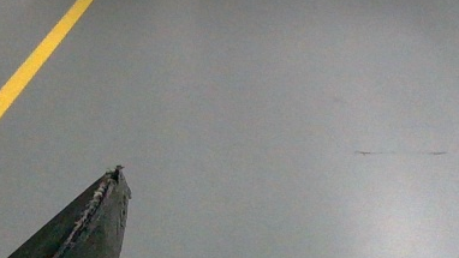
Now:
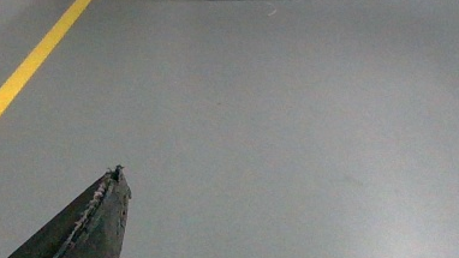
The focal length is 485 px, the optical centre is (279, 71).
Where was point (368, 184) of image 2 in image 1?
[357, 105]
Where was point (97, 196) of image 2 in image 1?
on the gripper
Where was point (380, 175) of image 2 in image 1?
[367, 100]
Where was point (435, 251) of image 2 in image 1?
[409, 149]
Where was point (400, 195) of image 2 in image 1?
[383, 112]
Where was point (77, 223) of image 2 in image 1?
on the gripper
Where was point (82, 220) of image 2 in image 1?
on the gripper
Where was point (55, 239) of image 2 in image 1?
on the gripper
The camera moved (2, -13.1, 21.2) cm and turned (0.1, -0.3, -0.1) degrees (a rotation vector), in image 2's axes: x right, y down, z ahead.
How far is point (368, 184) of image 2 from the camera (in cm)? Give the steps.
In image 1: (357, 105)
Lens distortion: small
With the camera's turn undone = (357, 105) rotated by (-0.1, 0.3, 0.1) degrees = (360, 106)
Parallax in y = 106 - 184 = -78 px
Pixels from centre = 106 - 71 = 35 px
Depth = (focal length * move down - pixels from centre * move ahead) / parallax = (485 * (-13.1) - 35 * 21.2) / (-78) = (-6353.5 - 742) / (-78) = -7095.5 / (-78) = 91.0 cm
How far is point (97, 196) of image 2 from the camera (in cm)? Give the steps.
In image 1: it moves with the camera, so can't triangulate
Estimated depth ≈ 8.7 cm
